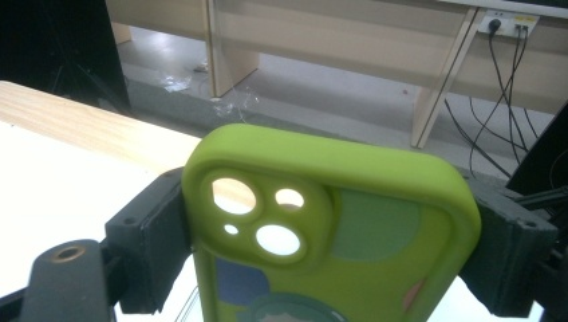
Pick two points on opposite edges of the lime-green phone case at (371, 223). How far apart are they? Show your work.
Physical span ≈ 7.6 cm
Endpoints: (189, 223), (478, 223)
Span in the image = 478 − 189 = 289 px
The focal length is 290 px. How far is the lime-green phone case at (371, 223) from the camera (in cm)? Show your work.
Depth = focal length × physical span / span in the image = 290 × 7.6 / 289 = 7.6 cm
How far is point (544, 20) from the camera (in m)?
1.036
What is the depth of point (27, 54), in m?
1.154
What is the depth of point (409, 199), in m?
0.069
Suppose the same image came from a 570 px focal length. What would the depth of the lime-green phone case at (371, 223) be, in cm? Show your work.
Depth = focal length × physical span / span in the image = 570 × 7.6 / 289 = 15.0 cm
